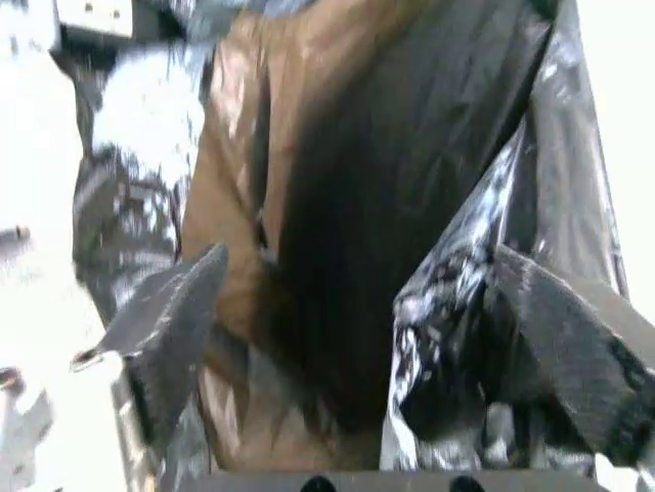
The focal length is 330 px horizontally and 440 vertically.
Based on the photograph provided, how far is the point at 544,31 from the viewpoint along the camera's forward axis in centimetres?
21.7

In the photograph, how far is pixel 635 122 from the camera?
230mm

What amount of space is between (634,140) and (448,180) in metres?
0.126

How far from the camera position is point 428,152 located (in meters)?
0.263

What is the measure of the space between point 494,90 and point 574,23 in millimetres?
51

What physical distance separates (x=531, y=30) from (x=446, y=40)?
54 mm

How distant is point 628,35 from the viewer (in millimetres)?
221

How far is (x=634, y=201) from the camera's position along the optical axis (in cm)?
24.0

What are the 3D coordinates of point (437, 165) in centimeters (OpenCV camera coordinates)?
(9.1, -4.9, 26.6)

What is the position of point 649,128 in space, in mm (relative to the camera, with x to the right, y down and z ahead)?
(224, -61, 227)

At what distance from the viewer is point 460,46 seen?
0.773 ft

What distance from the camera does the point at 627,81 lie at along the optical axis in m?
0.227

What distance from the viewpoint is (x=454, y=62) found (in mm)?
239

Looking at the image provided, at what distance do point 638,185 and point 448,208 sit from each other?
0.431ft

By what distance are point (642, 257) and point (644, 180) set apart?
4.3cm

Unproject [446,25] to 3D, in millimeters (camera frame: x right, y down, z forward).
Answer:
(87, -120, 237)

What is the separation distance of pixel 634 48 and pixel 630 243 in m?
0.103

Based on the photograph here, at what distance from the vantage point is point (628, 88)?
22.7 cm
